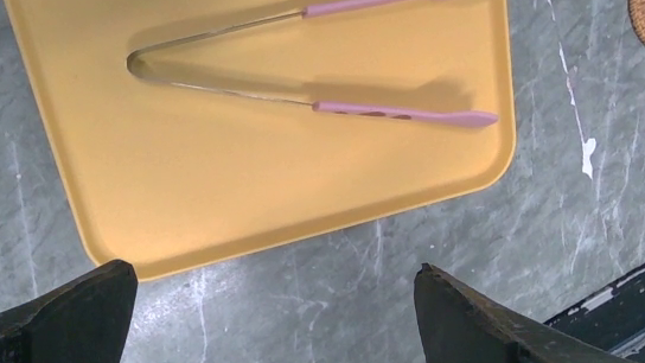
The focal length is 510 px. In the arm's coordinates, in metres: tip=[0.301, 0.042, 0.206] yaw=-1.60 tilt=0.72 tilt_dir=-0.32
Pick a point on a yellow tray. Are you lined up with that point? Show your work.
Yellow tray: pixel (208, 177)
Spot straight below the gripper: (212, 178)
Gap right in the image ~ -0.003 m
Gap up in the image ~ 0.001 m
Image right, in the arm's axes = (cos(yaw), sin(yaw)) = (cos(-1.60), sin(-1.60)) = (-0.029, -1.000)
Image up, in the arm's axes = (-sin(yaw), cos(yaw)) = (1.000, -0.029)
Move = gap right * image right + gap up * image up = -0.003 * (-0.029, -1.000) + 0.001 * (1.000, -0.029) = (0.001, 0.003) m
Goal = tip + move = (0.301, 0.042) + (0.001, 0.003) = (0.302, 0.045) m
Length of the move = sqrt(0.001**2 + 0.003**2) = 0.003 m
Lined up (within 0.02 m)? 0.003 < 0.02, so yes
